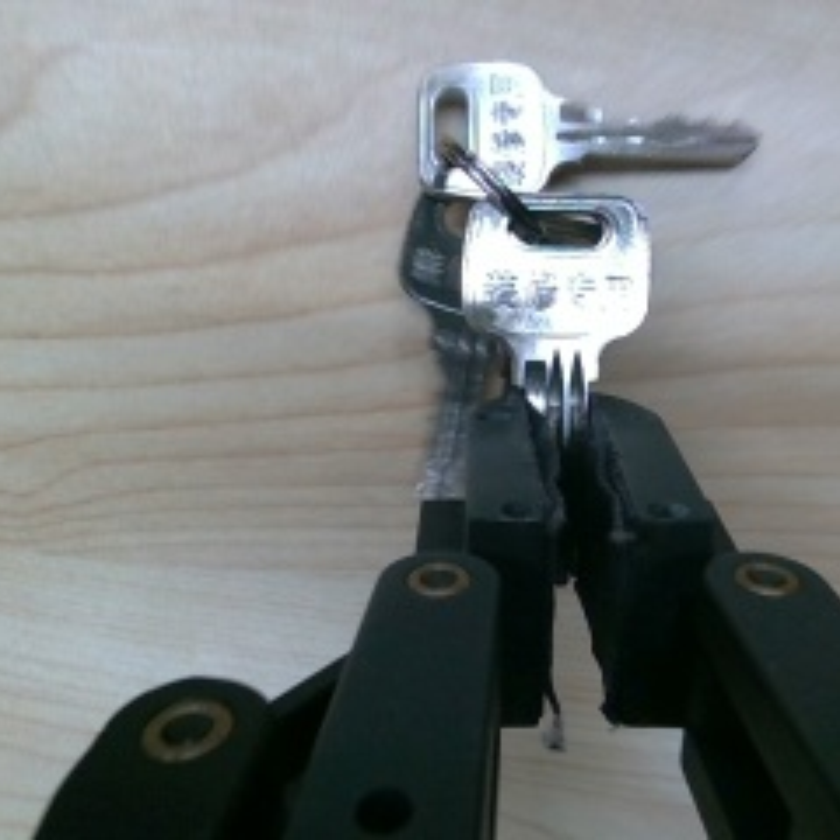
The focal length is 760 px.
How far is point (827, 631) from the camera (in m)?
0.064
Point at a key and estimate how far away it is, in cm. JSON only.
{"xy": [537, 131], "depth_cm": 9.2}
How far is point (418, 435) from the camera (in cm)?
12.6
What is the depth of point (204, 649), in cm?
13.4
